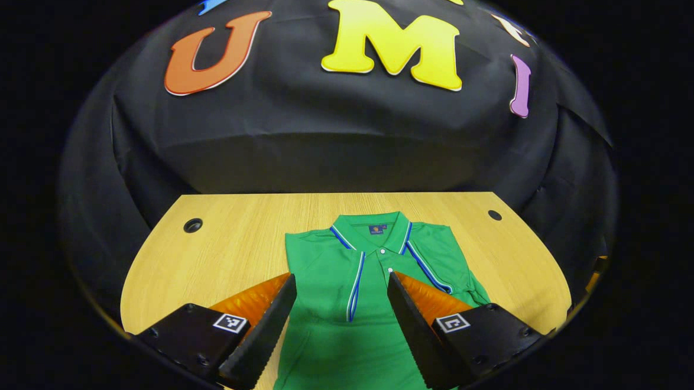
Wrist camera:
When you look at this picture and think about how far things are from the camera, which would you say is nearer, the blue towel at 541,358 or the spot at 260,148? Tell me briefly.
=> I don't see a blue towel.
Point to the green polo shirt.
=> 347,293
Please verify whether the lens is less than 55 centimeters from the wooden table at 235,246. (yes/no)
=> yes
